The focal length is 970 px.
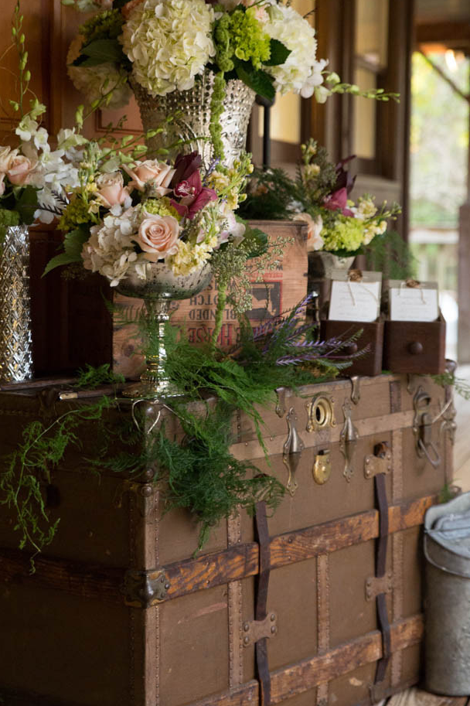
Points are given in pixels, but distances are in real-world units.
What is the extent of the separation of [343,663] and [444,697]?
36 cm

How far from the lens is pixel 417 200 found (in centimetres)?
1607

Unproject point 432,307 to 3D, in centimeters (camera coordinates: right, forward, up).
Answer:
(49, 240, 11)

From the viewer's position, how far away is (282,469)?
215 cm

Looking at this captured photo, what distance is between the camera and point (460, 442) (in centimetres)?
512

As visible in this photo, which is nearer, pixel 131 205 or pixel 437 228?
pixel 131 205

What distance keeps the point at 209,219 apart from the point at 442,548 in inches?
46.1

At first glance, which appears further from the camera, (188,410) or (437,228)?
(437,228)

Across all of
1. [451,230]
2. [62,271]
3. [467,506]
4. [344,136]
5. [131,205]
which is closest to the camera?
[131,205]

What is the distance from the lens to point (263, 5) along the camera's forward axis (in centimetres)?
215

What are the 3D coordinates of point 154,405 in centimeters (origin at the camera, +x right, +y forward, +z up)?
(-15, 184, -10)

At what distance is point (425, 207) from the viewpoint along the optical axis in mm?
16074

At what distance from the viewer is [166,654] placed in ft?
6.21

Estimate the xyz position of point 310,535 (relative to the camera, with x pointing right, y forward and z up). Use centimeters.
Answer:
(17, 223, -42)

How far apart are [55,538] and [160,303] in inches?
20.5

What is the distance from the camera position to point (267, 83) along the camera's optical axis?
7.26 feet

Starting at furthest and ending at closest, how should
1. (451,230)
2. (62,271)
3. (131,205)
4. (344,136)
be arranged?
1. (451,230)
2. (344,136)
3. (62,271)
4. (131,205)

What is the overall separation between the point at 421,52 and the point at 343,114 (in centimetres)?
444

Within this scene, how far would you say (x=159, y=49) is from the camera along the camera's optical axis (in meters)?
2.06

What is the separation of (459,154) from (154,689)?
15.0 meters

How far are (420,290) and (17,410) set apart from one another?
1.05 meters

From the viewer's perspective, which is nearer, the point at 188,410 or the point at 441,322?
the point at 188,410

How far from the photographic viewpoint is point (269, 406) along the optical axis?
6.85ft
